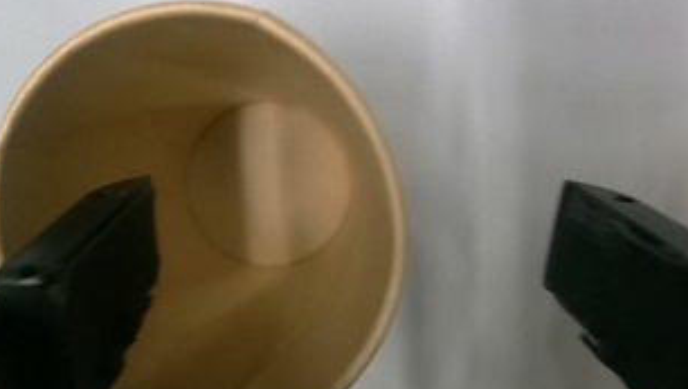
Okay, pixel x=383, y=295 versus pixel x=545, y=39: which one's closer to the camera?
Pixel x=383, y=295.

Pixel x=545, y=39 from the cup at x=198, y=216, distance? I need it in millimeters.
121 mm.

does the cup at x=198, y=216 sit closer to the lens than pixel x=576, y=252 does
No.

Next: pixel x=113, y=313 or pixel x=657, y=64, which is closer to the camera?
Pixel x=113, y=313.

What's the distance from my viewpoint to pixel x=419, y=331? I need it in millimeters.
165 mm.

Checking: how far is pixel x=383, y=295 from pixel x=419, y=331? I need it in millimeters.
91 mm.

